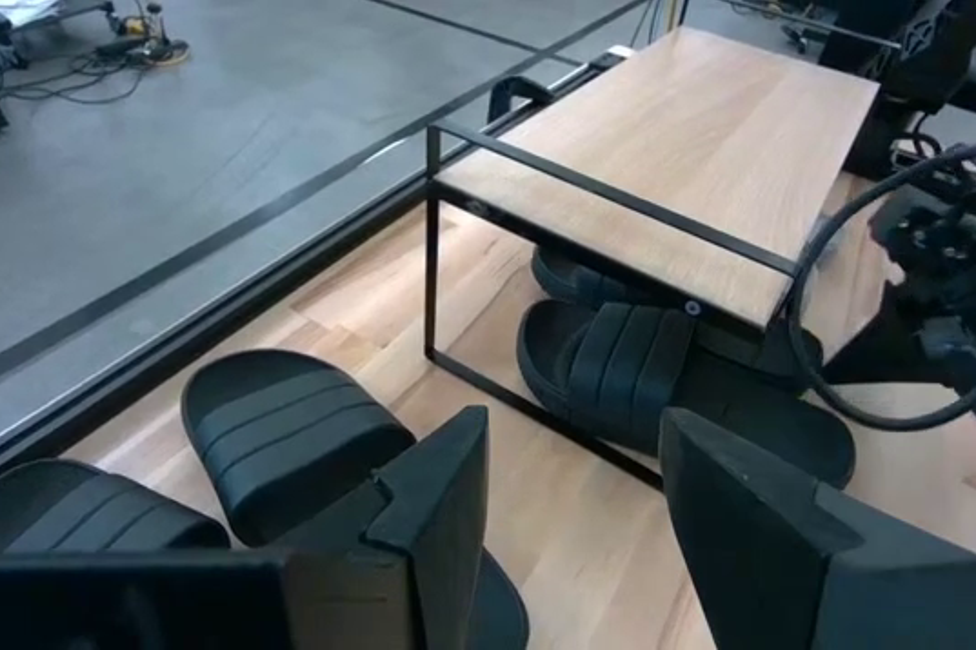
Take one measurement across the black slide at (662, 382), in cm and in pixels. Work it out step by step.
Actual size ≈ 22.2 cm
Edges: (518, 357), (826, 411)
Size in pixels = √((826 - 518)² + (411 - 357)²) = 313 px
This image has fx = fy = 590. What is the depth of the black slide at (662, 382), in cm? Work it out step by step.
Depth = focal length · actual size / size in pixels = 590 · 22.2 / 313 = 41.8 cm
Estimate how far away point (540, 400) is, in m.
0.405
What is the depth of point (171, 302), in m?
1.629
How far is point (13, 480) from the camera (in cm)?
30.7
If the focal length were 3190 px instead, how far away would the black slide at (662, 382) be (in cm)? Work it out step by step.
Depth = focal length · actual size / size in pixels = 3190 · 22.2 / 313 = 226.3 cm
